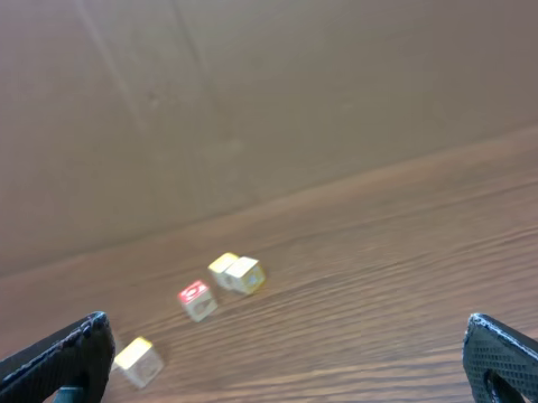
Input: Find the true width of the blue-faced cube @ [246, 272]. [cm] Round it. Don't use digits.
Output: four centimetres
